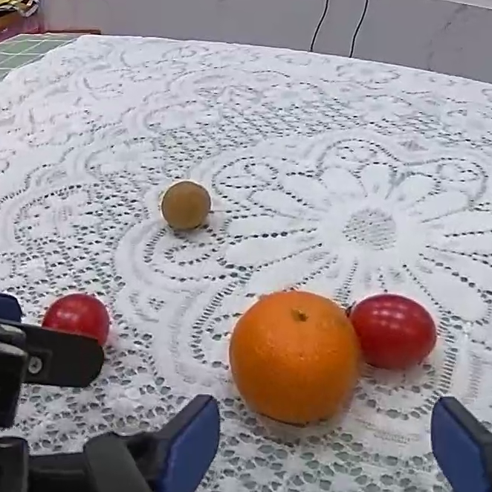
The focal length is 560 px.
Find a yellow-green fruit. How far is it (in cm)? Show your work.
Pixel: (185, 202)
Endpoints: (176, 228), (194, 182)
Size in pixels = sqrt((194 - 176)^2 + (228 - 182)^2) = 49 px
Physical size ≈ 2.5 cm
Distance from the camera = focal length * physical size / size in pixels = 560 * 2.5 / 49 = 28.6 cm
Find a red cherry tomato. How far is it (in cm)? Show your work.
Pixel: (395, 330)
Endpoints: (382, 293), (409, 367)
Size in pixels = sqrt((409 - 382)^2 + (367 - 293)^2) = 79 px
Physical size ≈ 3.1 cm
Distance from the camera = focal length * physical size / size in pixels = 560 * 3.1 / 79 = 22.0 cm
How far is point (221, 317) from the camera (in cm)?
24.1
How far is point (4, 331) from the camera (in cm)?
14.3
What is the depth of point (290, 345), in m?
0.18
